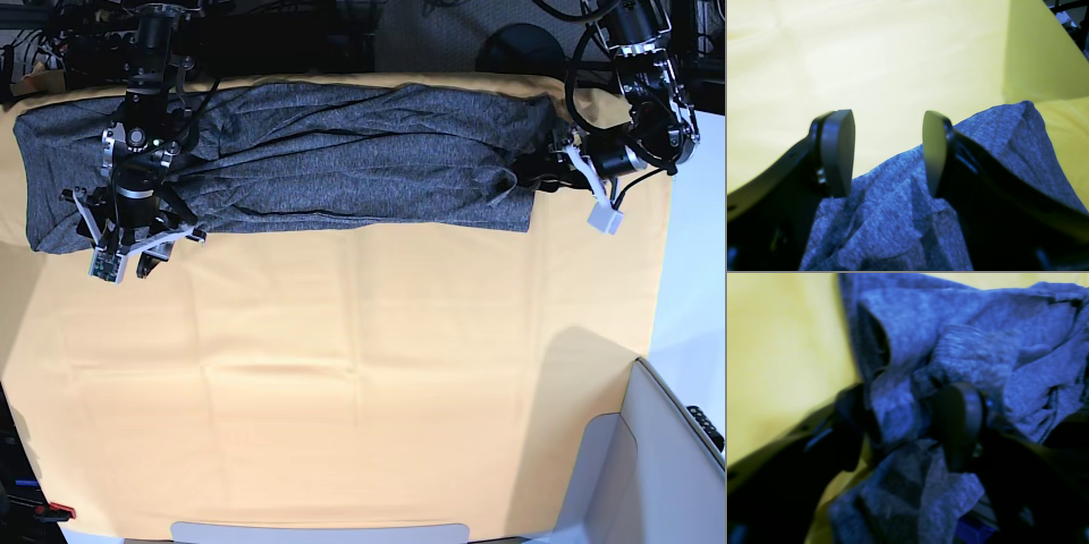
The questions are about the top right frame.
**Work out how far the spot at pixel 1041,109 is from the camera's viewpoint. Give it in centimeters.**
That's 26.1 cm.

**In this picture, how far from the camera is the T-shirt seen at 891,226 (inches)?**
About 7.0 in from the camera.

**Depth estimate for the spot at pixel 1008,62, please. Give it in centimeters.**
The spot at pixel 1008,62 sits about 28.6 cm away.

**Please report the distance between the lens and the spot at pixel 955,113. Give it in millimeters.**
Around 243 mm.

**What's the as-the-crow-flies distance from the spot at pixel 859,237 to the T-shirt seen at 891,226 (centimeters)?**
It comes to 2.8 cm.

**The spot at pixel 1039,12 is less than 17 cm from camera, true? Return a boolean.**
false

